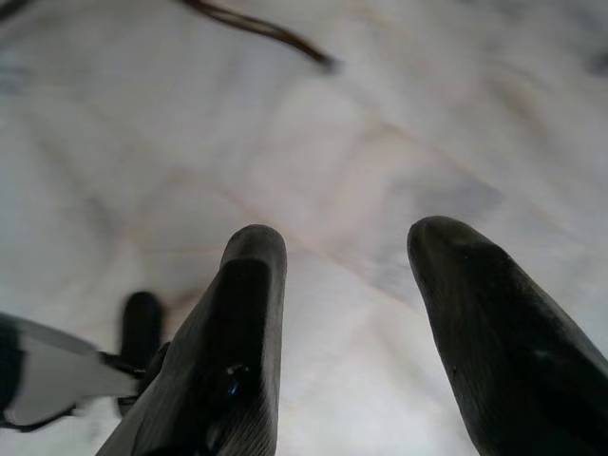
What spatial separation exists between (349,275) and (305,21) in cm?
55.5

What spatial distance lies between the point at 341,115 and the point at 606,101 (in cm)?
57.7

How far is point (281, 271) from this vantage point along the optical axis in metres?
0.089

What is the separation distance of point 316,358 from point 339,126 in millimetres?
441

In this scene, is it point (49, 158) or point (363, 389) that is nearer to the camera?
point (363, 389)

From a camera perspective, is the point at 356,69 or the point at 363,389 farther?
the point at 356,69

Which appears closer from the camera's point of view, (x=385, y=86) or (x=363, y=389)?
(x=363, y=389)

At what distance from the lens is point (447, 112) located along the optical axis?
811 mm

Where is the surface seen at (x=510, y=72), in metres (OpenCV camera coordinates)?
(0.449, -0.330, 0.830)

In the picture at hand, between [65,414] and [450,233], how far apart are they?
0.408 metres

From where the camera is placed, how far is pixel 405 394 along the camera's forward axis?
63.6cm

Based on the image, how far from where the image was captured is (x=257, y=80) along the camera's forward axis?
0.804 metres

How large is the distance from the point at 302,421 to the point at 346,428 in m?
0.072

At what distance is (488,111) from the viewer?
81.7 cm

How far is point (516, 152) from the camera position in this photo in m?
0.806

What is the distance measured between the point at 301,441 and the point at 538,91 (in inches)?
33.15

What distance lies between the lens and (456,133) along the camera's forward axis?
803 mm

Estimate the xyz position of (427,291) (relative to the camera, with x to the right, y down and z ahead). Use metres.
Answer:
(0.029, 0.016, 0.091)

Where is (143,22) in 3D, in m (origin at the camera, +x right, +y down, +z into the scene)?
(-0.356, -0.452, 0.855)

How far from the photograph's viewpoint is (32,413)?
322 millimetres

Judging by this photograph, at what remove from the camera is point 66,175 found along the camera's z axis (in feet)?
2.634
